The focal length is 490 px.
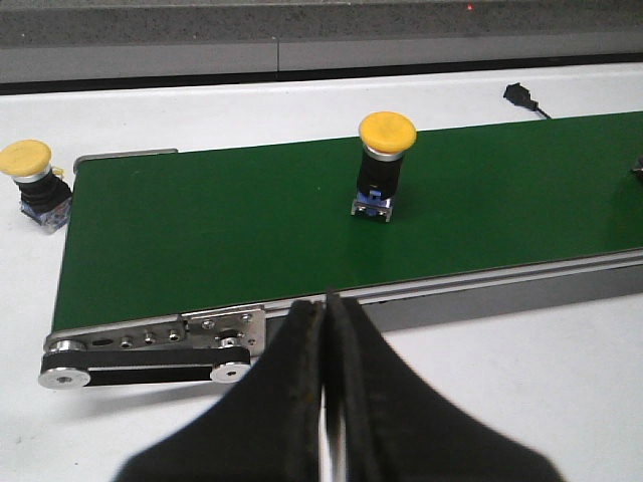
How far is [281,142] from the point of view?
52.2 centimetres

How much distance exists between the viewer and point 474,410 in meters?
0.356

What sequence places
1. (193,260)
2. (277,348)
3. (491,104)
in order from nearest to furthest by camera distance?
(277,348)
(193,260)
(491,104)

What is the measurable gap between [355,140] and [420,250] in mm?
122

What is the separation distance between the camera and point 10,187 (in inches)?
18.13

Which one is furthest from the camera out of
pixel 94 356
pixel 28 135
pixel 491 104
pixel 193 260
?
pixel 491 104

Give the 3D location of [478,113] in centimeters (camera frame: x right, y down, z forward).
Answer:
(18.0, -12.1, 57.1)

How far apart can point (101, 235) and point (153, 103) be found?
245 mm

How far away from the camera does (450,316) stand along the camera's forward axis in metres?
0.390

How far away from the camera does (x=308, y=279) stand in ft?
1.091

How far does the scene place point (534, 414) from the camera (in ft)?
1.162

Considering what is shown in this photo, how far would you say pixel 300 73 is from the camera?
592 millimetres

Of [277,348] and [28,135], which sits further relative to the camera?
[28,135]

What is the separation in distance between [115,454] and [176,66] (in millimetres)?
403

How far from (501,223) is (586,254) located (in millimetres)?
62

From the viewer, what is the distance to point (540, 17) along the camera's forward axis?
1.872 ft

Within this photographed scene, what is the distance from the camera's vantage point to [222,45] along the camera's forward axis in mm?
542

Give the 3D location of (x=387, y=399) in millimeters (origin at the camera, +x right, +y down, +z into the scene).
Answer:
(10, 27, 74)

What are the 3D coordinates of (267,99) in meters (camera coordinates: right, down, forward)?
(-0.063, -0.136, 0.564)

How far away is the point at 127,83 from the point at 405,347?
423mm

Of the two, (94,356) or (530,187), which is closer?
(94,356)

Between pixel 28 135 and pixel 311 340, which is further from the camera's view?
pixel 28 135

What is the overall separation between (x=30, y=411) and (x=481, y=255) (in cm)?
32.7
